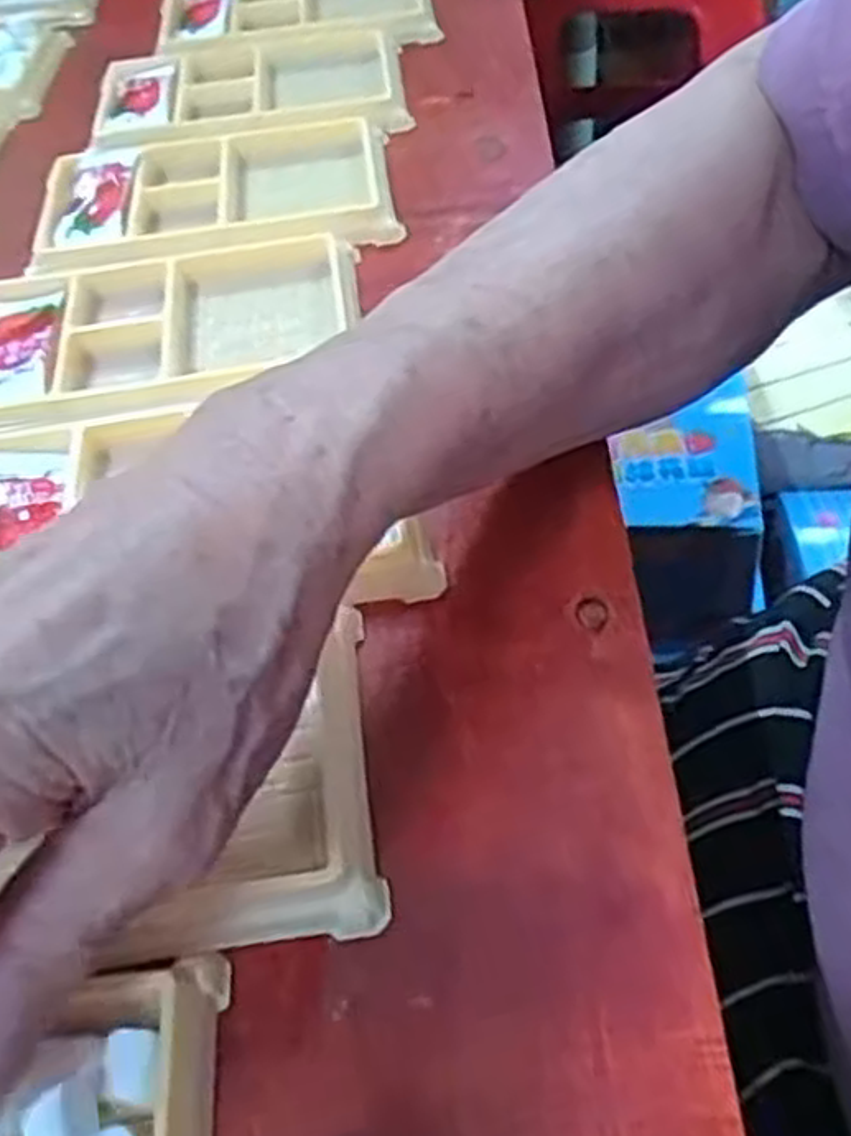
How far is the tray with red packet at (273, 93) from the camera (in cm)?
47.3
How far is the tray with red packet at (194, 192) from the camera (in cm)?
41.1
